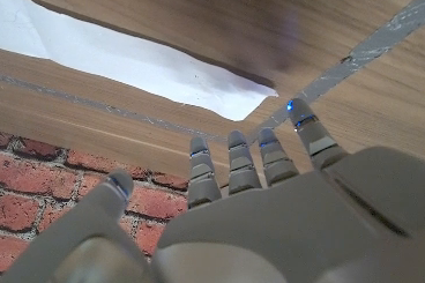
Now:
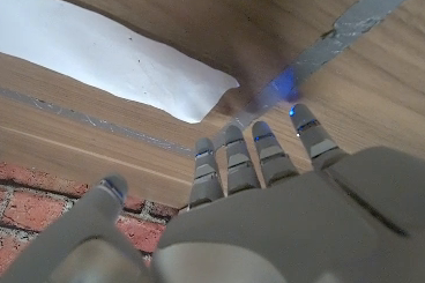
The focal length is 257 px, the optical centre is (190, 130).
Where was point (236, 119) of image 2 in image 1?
[272, 118]
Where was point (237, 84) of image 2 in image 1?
[275, 93]
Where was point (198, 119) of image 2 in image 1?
[241, 118]
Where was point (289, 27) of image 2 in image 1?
[313, 55]
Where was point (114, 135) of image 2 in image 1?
[168, 130]
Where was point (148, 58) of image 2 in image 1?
[200, 77]
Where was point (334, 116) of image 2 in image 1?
[357, 114]
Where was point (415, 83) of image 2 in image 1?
out of view
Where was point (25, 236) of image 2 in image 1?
hidden
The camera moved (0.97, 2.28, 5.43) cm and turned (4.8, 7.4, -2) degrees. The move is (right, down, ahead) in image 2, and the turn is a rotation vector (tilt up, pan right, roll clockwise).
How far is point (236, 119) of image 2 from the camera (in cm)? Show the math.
Match in image 1: (272, 118)
Lens distortion: small
With the camera's turn undone = (272, 118) rotated by (-4.8, -7.4, 2) degrees = (237, 142)
Parallax in y = 142 - 119 = 23 px
Pixels from centre = 142 - 130 = 12 px
Depth = (focal length × move down - pixels from centre × move ahead) / parallax = (257 × 2.28 - 12 × 5.43) / 23 = (585.96 - 65.16) / 23 = 520.8 / 23 = 22.6 cm
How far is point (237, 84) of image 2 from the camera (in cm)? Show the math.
Match in image 1: (275, 93)
Lens distortion: small
With the camera's turn undone = (275, 93) rotated by (-4.8, -7.4, 2) degrees = (240, 118)
Parallax in y = 118 - 84 = 34 px
Pixels from centre = 118 - 130 = -12 px
Depth = (focal length × move down - pixels from centre × move ahead) / parallax = (257 × 2.28 - (-12) × 5.43) / 34 = (585.96 - (-65.16)) / 34 = 651.12 / 34 = 19.2 cm
